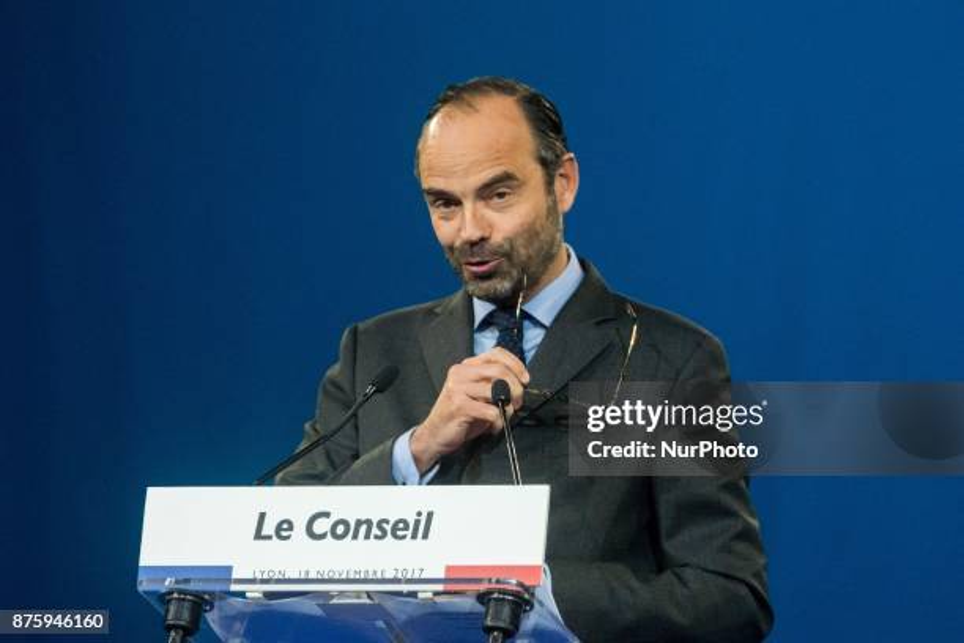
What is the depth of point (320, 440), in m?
4.934
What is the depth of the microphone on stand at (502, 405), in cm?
460.9
